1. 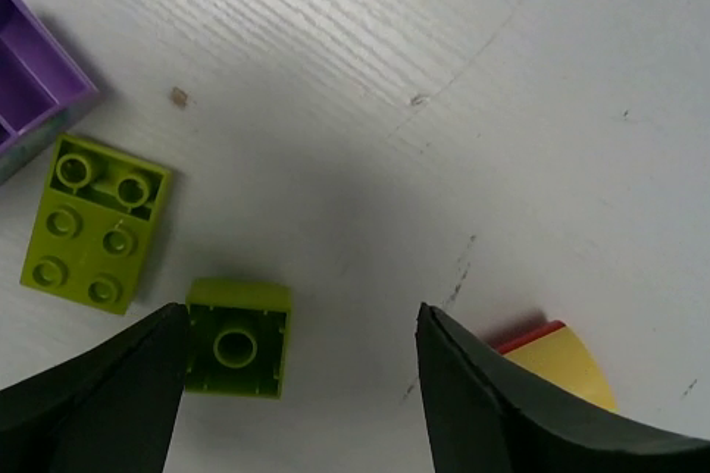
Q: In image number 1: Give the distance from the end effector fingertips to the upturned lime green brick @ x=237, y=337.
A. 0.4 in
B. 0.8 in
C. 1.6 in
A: C
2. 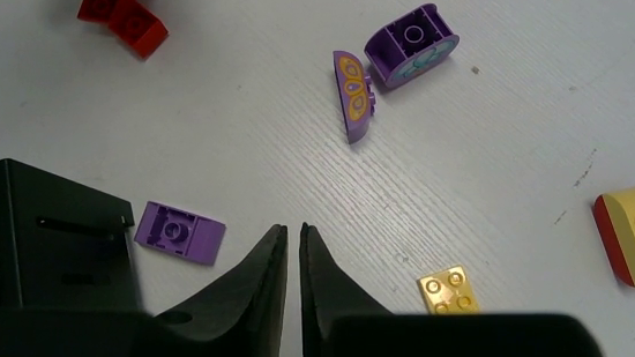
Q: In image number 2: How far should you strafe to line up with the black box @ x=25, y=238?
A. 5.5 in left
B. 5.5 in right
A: A
